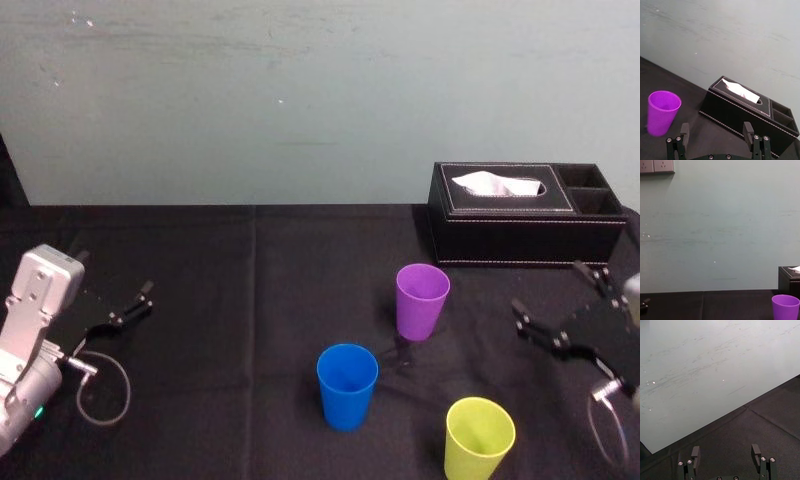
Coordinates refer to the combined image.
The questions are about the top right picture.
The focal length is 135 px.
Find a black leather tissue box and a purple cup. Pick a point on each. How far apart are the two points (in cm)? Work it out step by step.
Black leather tissue box: pixel (750, 105), depth ≈ 34.3 cm
Purple cup: pixel (662, 112), depth ≈ 24.4 cm
Difference in the image plane ≈ 19.1 cm
Depth difference = 34.3 − 24.4 = 9.9 cm
Distance = √(difference in the image plane² + depth difference²) = √(19.1² + 9.9²) = 21.5 cm
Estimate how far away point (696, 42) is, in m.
0.76
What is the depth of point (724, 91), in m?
0.36
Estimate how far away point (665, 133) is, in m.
0.30
